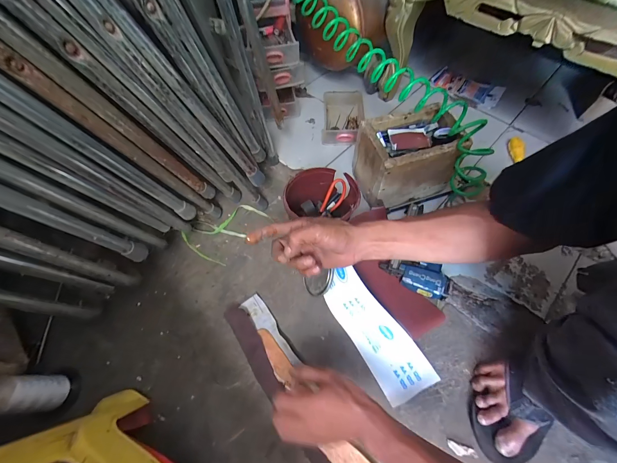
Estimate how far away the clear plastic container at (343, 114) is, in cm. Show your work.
Opposite edges: (343, 91), (343, 144)
Actual size ≈ 16.0 cm
Apparent size = 144 - 91 = 53 px
Focal length ≈ 270 px
Depth = focal length × actual size / apparent size = 270 × 16.0 / 53 = 81.5 cm
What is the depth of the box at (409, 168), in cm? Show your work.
Opposite edges: (352, 169), (457, 145)
Actual size ≈ 25.8 cm
Apparent size = √((457 - 352)² + (169 - 145)²) = 108 px
Depth = focal length × actual size / apparent size = 270 × 25.8 / 108 = 64.5 cm
